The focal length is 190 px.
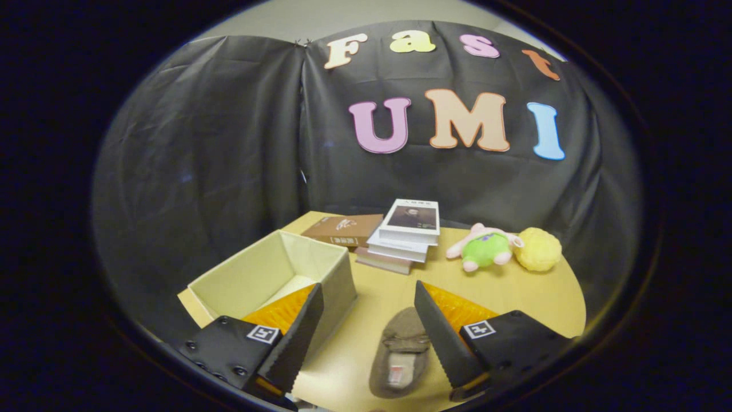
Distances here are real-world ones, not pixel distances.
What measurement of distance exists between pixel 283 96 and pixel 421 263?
1168mm

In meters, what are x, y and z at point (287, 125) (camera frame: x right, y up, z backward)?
(-0.468, 0.566, -0.868)

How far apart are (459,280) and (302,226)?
673 mm

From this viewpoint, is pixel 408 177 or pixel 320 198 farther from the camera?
pixel 320 198

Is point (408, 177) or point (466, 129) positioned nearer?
point (466, 129)

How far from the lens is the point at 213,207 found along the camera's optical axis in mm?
601

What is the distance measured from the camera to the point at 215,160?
22.20 inches

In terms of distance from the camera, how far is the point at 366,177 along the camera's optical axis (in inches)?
38.36

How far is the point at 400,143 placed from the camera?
84.3 cm

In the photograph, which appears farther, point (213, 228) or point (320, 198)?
point (320, 198)

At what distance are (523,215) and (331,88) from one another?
1.29 m

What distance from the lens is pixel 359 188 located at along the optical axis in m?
1.01

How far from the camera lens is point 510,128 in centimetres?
58.0

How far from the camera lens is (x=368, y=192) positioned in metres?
1.00

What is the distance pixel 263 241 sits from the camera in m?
0.36

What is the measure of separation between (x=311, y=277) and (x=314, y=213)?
1.841 feet

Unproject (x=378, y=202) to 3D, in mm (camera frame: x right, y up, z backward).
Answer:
(39, 67, -998)
